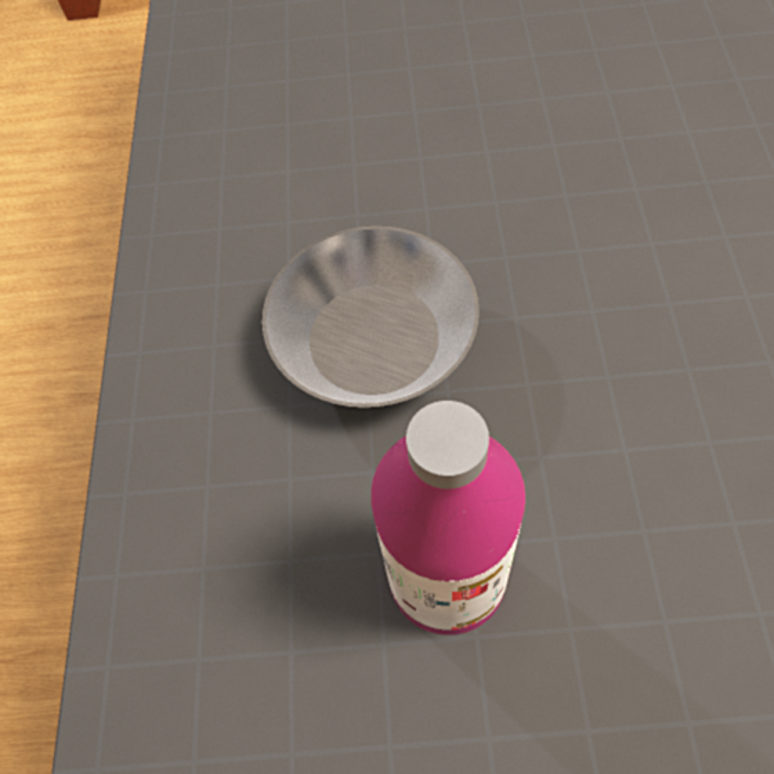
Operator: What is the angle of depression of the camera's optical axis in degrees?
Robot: 61 deg.
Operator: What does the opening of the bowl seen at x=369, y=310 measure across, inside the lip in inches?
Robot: 5 inches.
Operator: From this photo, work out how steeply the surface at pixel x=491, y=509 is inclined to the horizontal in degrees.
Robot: 62 deg.
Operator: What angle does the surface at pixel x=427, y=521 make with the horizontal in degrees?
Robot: 62 deg.
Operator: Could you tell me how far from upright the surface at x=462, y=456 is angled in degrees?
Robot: 90 deg.
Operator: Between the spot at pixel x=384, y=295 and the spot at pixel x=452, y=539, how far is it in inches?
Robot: 10 inches.
